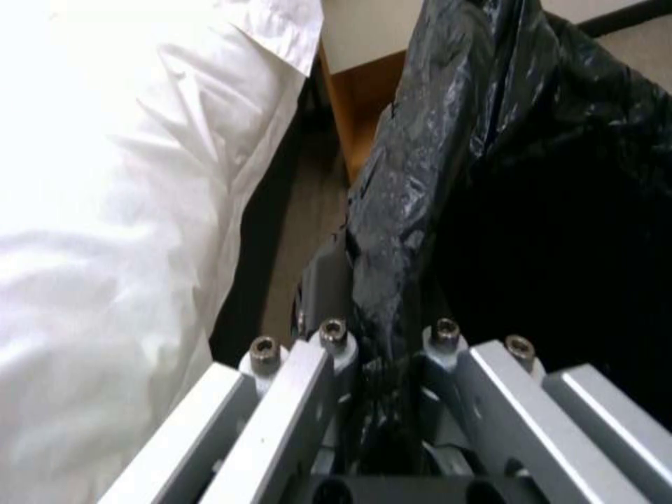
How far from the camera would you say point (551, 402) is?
0.070 m

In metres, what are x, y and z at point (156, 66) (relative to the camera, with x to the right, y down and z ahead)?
(-0.196, -0.151, 0.374)

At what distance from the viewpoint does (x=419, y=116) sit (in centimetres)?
11.3

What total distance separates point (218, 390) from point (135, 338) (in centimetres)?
22.5

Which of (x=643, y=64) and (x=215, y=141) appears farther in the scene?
(x=643, y=64)

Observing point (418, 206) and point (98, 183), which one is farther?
point (98, 183)

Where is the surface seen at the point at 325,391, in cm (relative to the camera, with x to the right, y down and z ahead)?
(-0.2, 2.7, 8.7)

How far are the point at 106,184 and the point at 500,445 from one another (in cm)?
31.1

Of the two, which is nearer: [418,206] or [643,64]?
[418,206]

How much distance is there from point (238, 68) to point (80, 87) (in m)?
0.232

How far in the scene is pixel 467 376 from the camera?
0.086 metres

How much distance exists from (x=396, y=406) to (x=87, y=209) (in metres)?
0.270

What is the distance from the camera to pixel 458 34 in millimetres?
113

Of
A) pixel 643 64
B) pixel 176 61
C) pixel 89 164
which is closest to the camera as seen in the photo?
pixel 89 164

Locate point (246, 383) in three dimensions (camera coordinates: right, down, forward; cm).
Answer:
(-2.2, 2.5, 8.6)

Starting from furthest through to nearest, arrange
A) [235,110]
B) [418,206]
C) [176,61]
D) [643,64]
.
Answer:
[643,64]
[235,110]
[176,61]
[418,206]

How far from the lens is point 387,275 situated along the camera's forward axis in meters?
0.099

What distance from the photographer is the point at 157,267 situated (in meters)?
0.297

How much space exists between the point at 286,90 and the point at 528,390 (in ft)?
1.955

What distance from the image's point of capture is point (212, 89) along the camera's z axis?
0.448 metres

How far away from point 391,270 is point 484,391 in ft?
0.109

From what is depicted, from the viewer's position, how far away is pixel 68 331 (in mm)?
223

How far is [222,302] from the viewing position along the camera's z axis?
1.325ft
